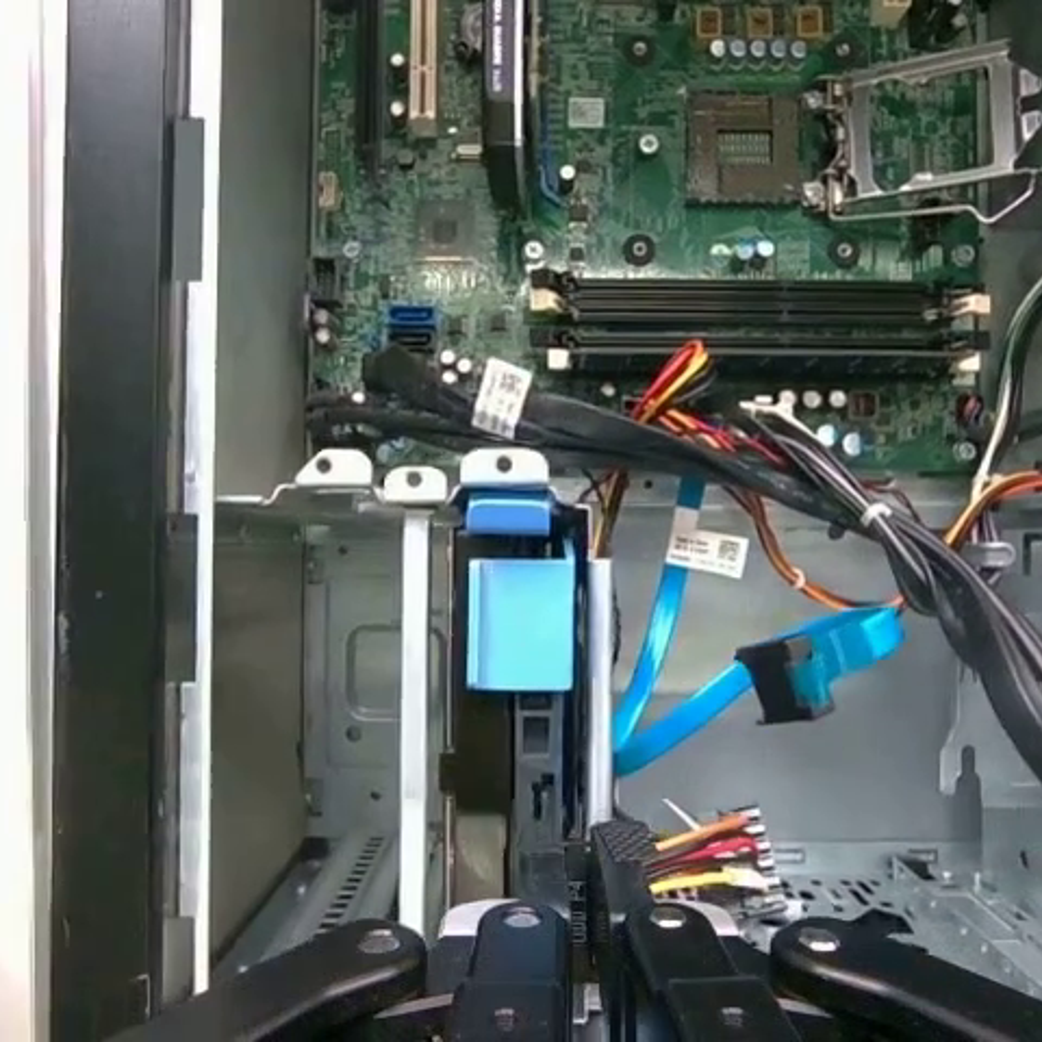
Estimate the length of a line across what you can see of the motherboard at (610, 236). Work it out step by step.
Physical span ≈ 24.2 cm
Edges: (315, 236), (980, 236)
Span in pixels = 980 - 315 = 665 px
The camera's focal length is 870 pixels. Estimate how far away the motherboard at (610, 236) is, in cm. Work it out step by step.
Distance from the camera = focal length × physical span / span in pixels = 870 × 24.2 / 665 = 31.7 cm
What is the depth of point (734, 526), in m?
0.308
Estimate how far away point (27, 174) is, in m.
0.335
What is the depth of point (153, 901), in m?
0.156
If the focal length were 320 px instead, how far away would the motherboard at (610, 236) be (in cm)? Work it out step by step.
Distance from the camera = focal length × physical span / span in pixels = 320 × 24.2 / 665 = 11.6 cm
